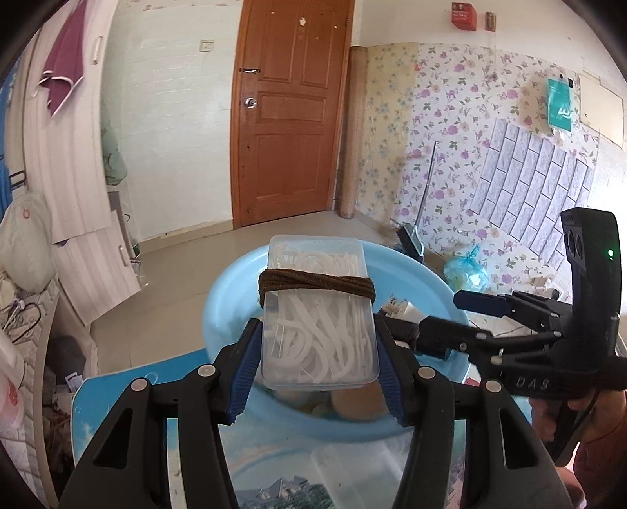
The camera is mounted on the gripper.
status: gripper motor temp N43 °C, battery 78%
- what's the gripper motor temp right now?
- the gripper motor temp is N43 °C.
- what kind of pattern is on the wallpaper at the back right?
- it has a floral print with purple and pink flowers on a pale background.
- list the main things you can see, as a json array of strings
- ["clear plastic container", "brown band", "light blue basin", "black gripper", "brown door", "wardrobe", "purple cloth", "floral wallpaper", "dustpan", "blue plastic bag", "teal bag", "red box on wall"]
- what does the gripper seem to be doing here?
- moving a clear container over a tub
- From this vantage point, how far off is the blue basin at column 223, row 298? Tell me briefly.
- It's about 21.3 cm away.
